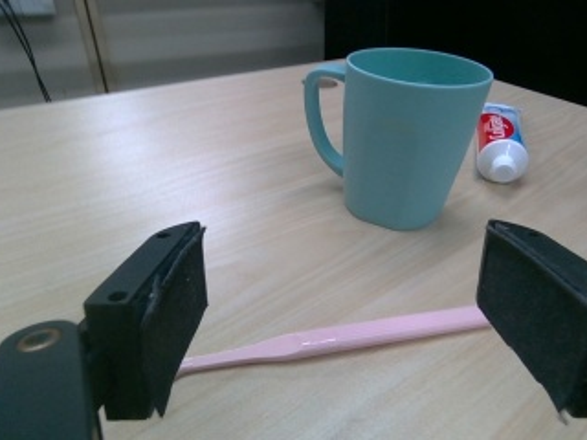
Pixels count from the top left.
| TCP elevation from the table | 8.9 centimetres |
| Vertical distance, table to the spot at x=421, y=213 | 1.5 centimetres |
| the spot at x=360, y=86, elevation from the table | 9.3 centimetres |
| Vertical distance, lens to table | 16.1 centimetres |
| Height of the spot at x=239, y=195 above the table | 0.0 centimetres |
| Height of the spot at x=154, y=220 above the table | 0.0 centimetres |
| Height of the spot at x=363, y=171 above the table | 4.0 centimetres |
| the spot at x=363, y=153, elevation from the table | 5.3 centimetres |
